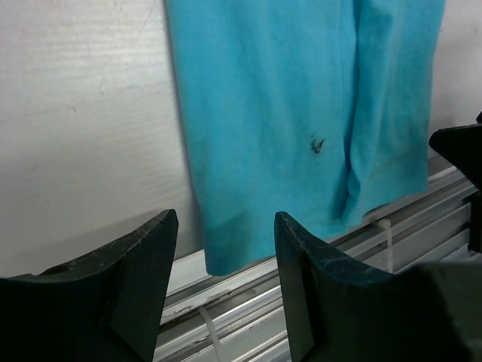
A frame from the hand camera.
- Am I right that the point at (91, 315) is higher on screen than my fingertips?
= no
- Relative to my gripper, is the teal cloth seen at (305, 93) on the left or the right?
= right
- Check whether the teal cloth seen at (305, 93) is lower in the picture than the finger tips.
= no
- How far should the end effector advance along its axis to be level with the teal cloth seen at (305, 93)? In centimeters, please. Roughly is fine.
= 7
